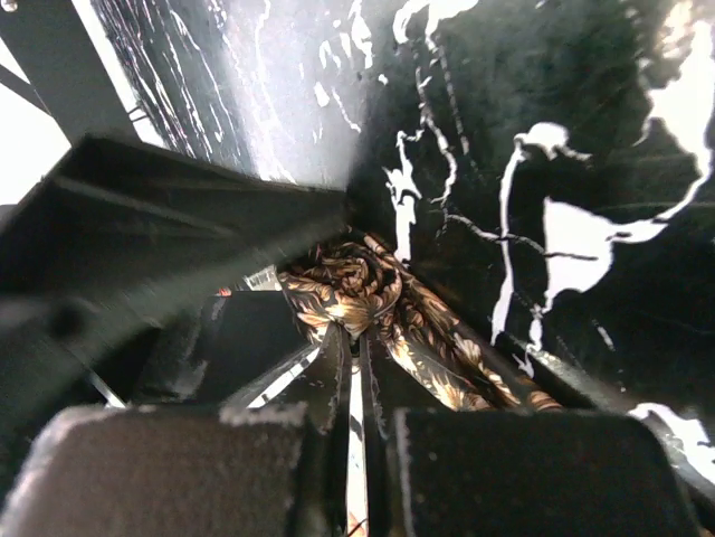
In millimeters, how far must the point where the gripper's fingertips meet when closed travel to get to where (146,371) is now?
75

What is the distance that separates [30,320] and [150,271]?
0.087 ft

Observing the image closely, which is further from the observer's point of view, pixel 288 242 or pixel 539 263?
pixel 288 242

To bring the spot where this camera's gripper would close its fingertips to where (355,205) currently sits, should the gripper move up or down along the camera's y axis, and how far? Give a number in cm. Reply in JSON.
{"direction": "up", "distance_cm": 4.1}

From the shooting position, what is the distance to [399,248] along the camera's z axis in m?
0.129

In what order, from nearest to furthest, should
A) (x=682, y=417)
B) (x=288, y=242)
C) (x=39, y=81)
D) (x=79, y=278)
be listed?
1. (x=682, y=417)
2. (x=79, y=278)
3. (x=288, y=242)
4. (x=39, y=81)

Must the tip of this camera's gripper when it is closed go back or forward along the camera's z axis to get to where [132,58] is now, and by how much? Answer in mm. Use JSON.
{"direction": "forward", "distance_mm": 182}

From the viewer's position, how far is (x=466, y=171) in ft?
0.289

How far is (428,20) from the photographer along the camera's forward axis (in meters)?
0.076

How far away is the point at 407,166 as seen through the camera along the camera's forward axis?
104 mm

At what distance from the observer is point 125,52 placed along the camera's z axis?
0.336m

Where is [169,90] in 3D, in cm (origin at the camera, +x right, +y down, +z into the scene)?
(-12.3, -11.7, 27.8)

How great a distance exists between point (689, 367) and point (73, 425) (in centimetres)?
8.2

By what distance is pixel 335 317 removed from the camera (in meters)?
0.130

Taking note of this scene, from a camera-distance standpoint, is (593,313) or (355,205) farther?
(355,205)

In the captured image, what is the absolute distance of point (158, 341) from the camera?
157mm

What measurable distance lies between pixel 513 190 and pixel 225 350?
125 millimetres

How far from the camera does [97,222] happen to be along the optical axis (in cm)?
11.2

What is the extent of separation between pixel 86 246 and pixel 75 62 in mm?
283

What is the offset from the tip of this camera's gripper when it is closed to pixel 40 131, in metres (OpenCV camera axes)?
(-0.239, -0.126, 0.176)

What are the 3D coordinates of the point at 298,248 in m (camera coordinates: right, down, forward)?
(-0.018, -0.007, 0.126)

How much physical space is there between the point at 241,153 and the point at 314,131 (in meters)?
0.093

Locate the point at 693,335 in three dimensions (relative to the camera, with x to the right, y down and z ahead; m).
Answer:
(0.050, 0.009, 0.065)

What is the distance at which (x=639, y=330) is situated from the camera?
73mm

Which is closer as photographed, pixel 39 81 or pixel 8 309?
pixel 8 309

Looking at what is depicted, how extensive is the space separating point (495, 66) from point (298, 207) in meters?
0.073

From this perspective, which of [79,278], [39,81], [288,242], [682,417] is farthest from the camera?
[39,81]
